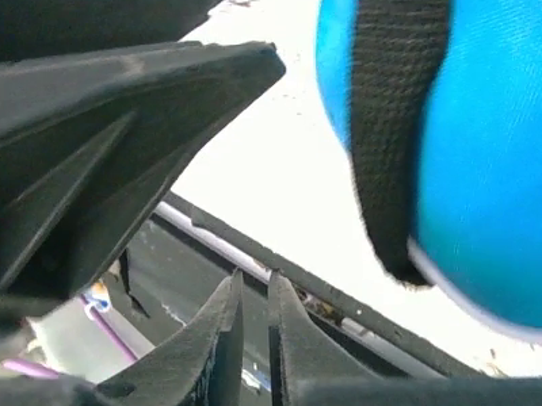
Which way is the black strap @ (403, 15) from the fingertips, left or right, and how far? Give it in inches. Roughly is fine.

right 1 inch

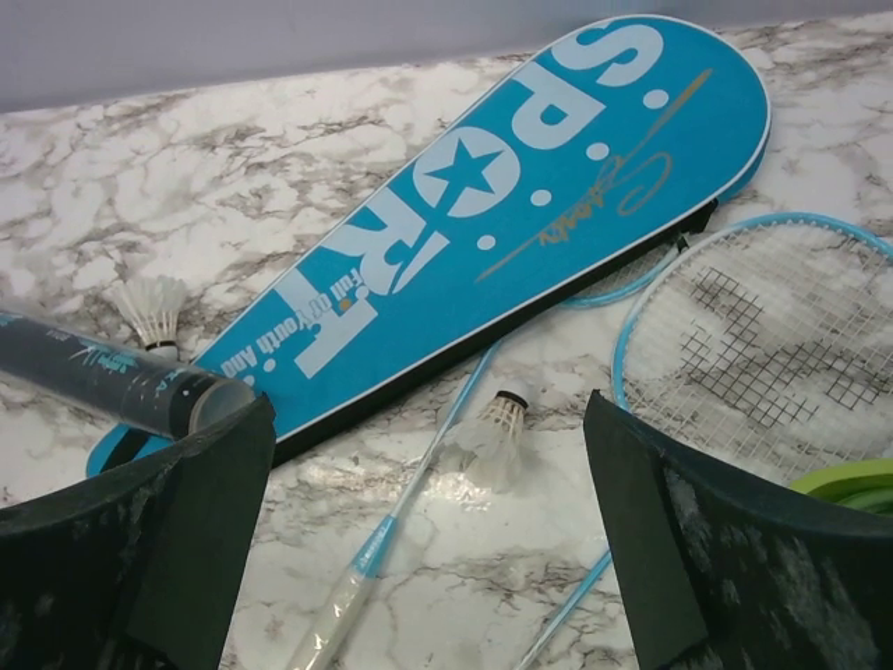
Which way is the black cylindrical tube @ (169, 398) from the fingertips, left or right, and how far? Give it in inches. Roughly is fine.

left 8 inches

